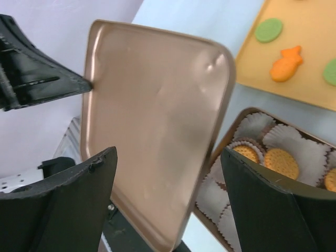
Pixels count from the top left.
camera range to the lid at (157,115) (mm)	179
the lid at (157,115) lateral offset (mm)	left 10
